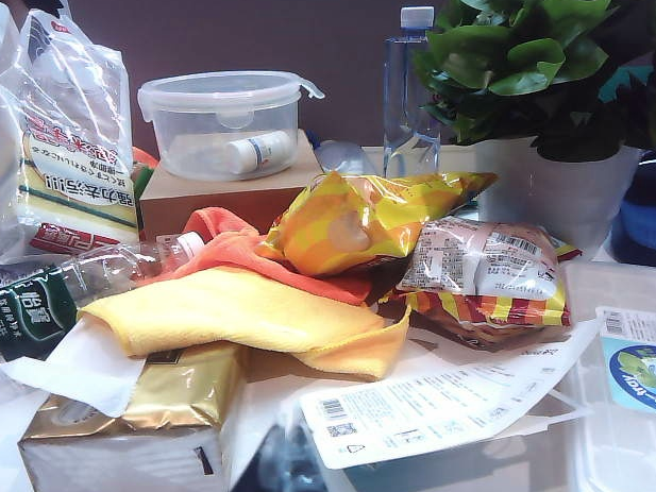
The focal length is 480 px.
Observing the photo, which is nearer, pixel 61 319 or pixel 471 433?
pixel 471 433

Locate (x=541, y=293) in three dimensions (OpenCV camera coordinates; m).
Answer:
(0.137, 0.031, 0.310)

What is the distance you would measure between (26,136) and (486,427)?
16.70 inches

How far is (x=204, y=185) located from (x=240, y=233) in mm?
82

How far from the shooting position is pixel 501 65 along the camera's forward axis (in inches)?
14.11

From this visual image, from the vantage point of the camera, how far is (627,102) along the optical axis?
36.7cm

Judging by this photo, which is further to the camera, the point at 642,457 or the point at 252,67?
the point at 252,67

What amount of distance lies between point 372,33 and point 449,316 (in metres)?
0.448

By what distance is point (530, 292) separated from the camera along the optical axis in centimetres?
31.4

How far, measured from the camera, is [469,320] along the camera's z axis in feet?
1.130

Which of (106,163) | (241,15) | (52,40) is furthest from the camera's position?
(241,15)

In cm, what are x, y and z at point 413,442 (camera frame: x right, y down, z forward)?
(4.2, 9.8, 24.2)

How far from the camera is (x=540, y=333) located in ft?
1.075

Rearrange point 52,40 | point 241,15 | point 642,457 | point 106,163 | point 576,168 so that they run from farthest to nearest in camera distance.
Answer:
point 241,15 → point 52,40 → point 106,163 → point 576,168 → point 642,457

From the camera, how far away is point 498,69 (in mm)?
360

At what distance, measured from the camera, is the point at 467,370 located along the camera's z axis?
33.1 centimetres

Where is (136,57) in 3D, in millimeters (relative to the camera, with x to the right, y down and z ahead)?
(-278, -274, 708)

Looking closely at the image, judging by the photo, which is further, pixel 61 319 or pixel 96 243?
pixel 96 243

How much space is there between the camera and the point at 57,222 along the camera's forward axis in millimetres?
395

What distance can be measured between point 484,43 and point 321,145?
1.151 ft

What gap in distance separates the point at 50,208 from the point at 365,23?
0.457 metres

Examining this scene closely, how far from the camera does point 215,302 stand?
0.333 metres

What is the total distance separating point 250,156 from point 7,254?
214 mm
